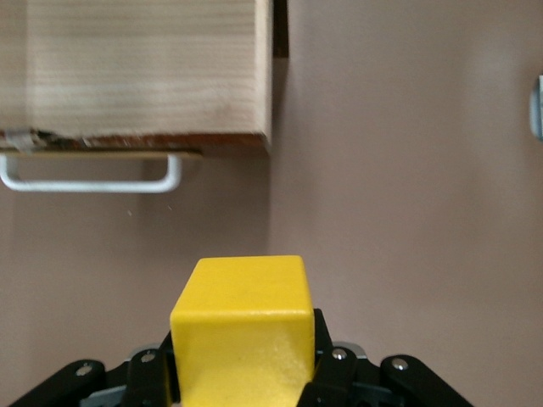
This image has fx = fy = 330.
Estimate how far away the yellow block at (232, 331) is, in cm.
11.6
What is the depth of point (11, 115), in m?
0.328
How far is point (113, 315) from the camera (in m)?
0.426
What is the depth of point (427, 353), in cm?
39.5
